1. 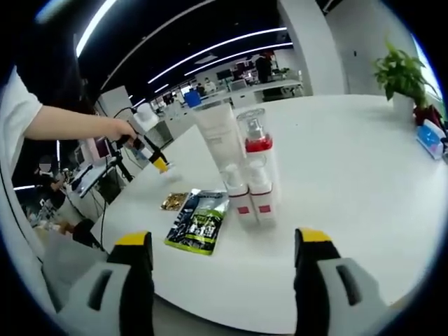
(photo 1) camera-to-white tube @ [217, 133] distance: 20 centimeters
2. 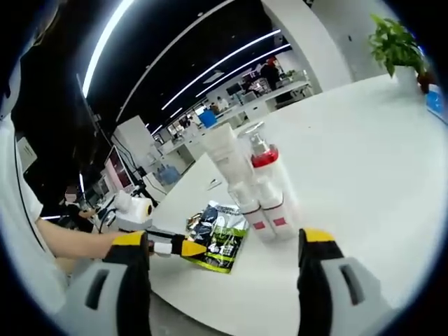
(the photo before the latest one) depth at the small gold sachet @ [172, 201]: 36 centimeters
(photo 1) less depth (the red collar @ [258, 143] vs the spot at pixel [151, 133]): The red collar @ [258, 143]
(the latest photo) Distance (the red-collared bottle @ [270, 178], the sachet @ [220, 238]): 16 centimeters
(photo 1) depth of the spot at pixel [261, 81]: 320 centimeters
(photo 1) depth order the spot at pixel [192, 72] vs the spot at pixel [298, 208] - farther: The spot at pixel [192, 72]
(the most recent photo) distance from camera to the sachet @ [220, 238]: 25 centimeters
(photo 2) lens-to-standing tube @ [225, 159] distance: 21 centimeters
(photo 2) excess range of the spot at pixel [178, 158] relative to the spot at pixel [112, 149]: 321 centimeters
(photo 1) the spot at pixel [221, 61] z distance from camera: 424 centimeters
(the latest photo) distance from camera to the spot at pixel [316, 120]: 47 centimeters
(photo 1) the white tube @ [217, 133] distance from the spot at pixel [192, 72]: 572 centimeters
